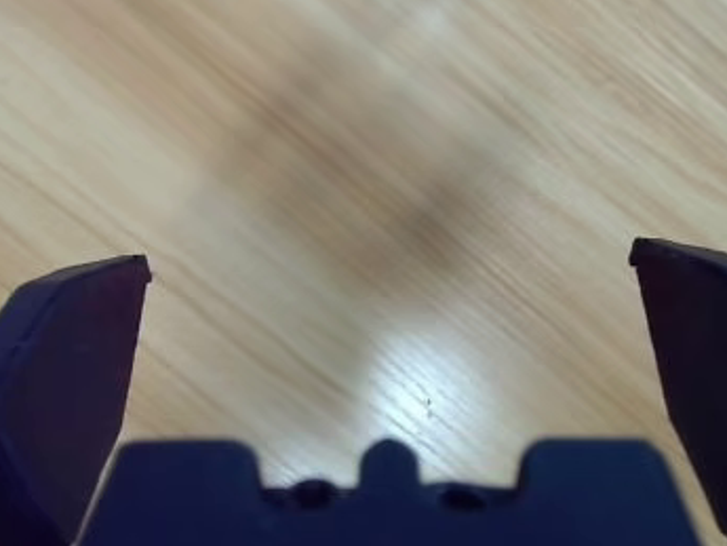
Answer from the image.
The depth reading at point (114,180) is 27.1 cm.
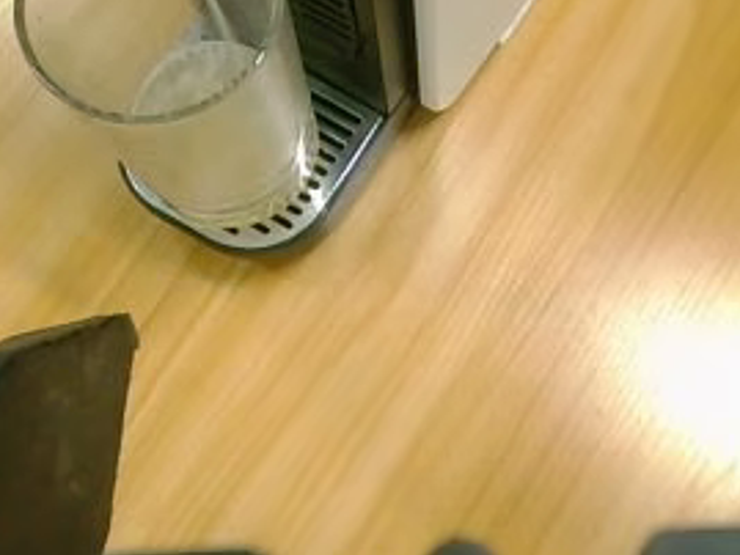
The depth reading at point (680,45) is 34.4 cm.
